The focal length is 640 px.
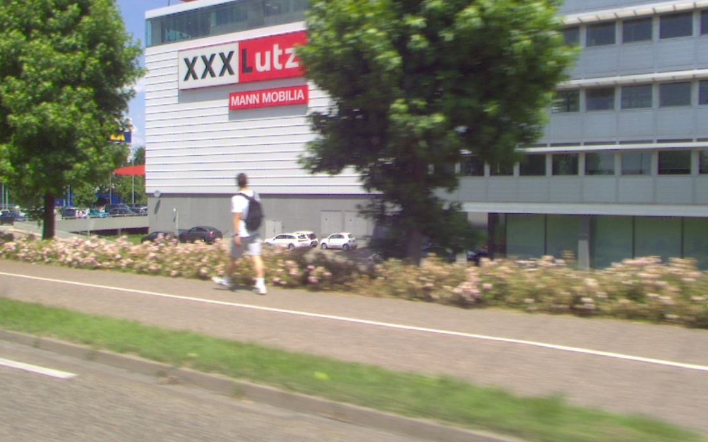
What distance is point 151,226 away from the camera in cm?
7745

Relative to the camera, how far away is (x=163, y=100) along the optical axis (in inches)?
2966

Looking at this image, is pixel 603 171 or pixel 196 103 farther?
pixel 196 103

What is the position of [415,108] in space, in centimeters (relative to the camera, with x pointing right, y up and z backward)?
(86, 152, -900)

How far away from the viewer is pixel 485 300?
8532 mm

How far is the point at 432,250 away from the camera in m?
10.8

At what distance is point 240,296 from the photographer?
9453 millimetres

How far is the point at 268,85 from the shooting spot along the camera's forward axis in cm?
6739

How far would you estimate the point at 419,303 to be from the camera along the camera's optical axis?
346 inches

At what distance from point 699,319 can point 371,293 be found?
14.0ft

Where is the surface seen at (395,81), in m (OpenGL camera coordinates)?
(0.55, 1.82, -8.62)

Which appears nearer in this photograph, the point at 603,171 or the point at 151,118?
the point at 603,171

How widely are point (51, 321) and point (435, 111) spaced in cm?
563

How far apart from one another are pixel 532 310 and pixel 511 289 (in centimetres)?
48

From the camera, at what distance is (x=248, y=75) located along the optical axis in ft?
223

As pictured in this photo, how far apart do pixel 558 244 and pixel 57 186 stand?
29.6 metres

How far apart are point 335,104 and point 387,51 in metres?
2.67

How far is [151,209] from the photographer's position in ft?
254

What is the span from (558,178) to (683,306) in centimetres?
3070

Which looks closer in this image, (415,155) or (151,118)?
(415,155)

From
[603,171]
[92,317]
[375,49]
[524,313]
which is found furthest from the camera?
[603,171]

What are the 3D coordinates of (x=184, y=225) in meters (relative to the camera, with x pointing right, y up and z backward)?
(-20.01, -0.56, -74.60)

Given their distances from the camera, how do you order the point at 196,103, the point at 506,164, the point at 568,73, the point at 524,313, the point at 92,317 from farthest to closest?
the point at 196,103 → the point at 506,164 → the point at 568,73 → the point at 524,313 → the point at 92,317
